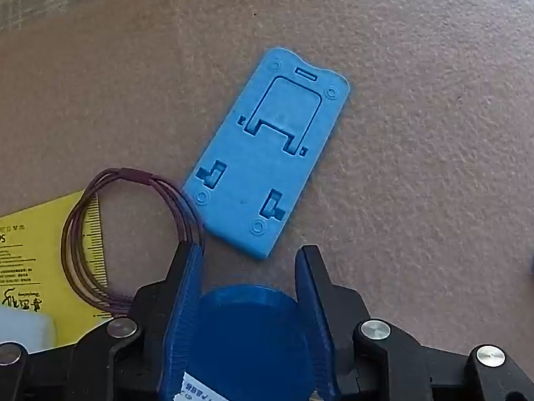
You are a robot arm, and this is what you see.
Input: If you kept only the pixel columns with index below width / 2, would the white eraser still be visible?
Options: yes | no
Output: yes
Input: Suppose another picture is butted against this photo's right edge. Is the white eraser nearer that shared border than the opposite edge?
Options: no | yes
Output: no
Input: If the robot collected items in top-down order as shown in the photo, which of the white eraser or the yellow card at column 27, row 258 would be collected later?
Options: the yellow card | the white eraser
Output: the white eraser
